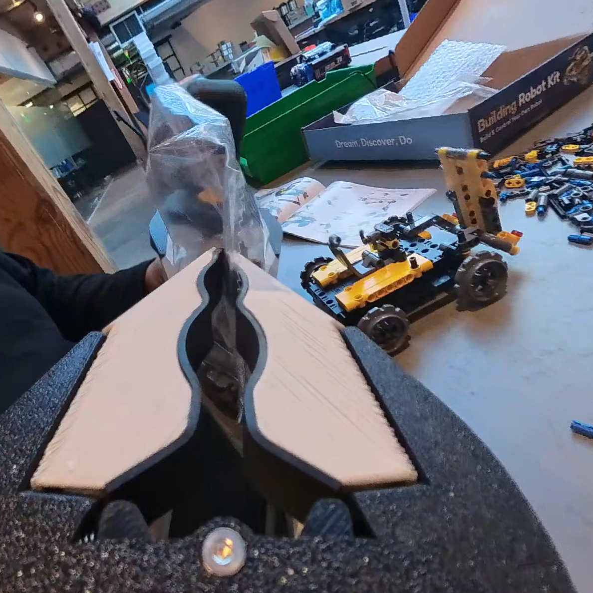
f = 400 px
proximity winner pixel column 471, row 172 vs the open cardboard box at column 526, row 23: pixel column 471, row 172
greater camera distance (the black-and-yellow toy vehicle at column 407, row 272, the flat instruction booklet at column 345, row 204): flat instruction booklet
camera depth of pixel column 128, row 412 (inches): 2.8
